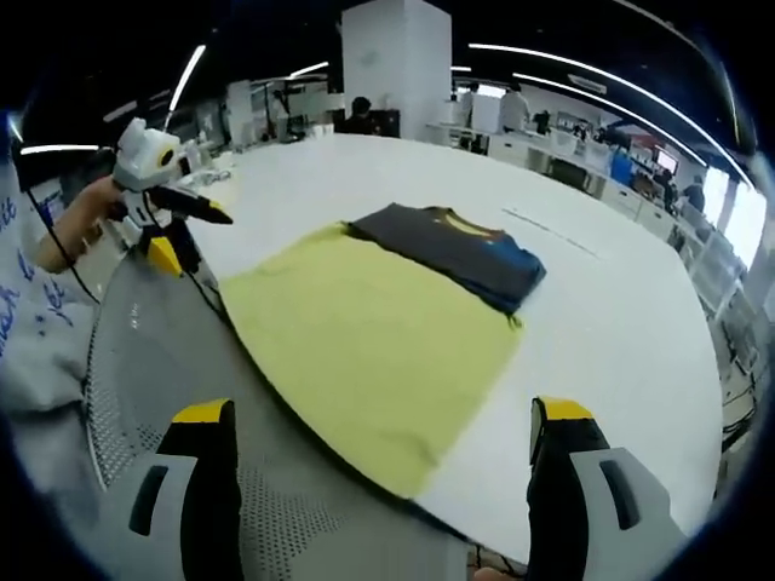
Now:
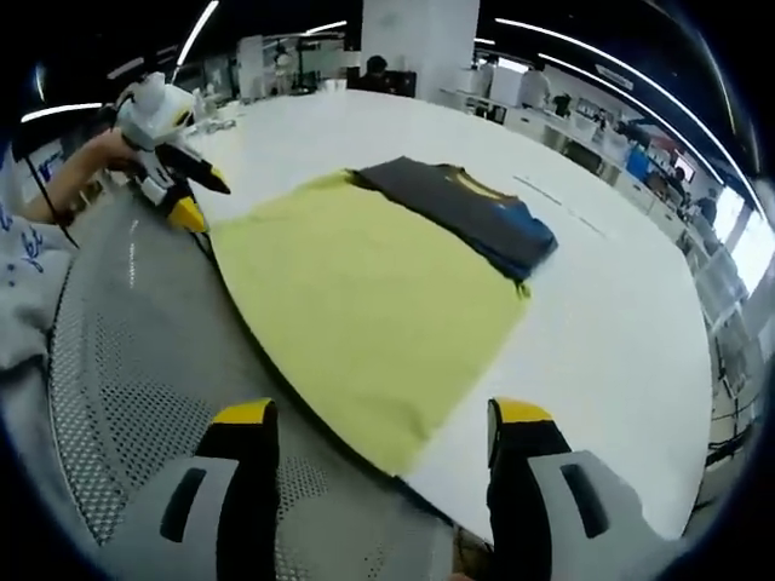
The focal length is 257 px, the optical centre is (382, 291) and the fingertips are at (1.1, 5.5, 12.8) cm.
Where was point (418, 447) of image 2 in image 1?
[429, 472]
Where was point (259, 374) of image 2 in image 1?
[278, 417]
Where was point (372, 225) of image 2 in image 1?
[369, 274]
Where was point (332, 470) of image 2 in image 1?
[347, 502]
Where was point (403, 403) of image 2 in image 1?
[411, 434]
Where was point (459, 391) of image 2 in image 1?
[462, 419]
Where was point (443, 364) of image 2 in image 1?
[446, 397]
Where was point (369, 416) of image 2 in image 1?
[381, 449]
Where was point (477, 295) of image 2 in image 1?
[472, 332]
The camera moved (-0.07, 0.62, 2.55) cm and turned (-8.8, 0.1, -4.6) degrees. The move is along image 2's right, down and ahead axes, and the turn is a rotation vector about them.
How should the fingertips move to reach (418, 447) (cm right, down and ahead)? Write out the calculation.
Match in image 1: (429, 472)
Lens distortion: too large to triangulate
Depth by eye ~ 16.3 cm
Right of the camera ~ 2.7 cm
Down from the camera ~ 11.6 cm
From the fingertips = (right, down, depth) - fingertips = (2.7, 11.6, 16.3) - (1.1, 5.5, 12.8) = (1.6, 6.1, 3.5) cm
Would the fingertips close on that exact spot? no
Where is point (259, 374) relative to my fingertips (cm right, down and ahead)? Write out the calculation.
Match in image 1: (278, 417)
Lens distortion: too large to triangulate
Depth by eye ~ 19.6 cm
Right of the camera ~ -10.6 cm
Down from the camera ~ 7.2 cm
From the fingertips = (right, down, depth) - fingertips = (-10.6, 7.2, 19.6) - (1.1, 5.5, 12.8) = (-11.7, 1.7, 6.8) cm
Would the fingertips close on that exact spot? no
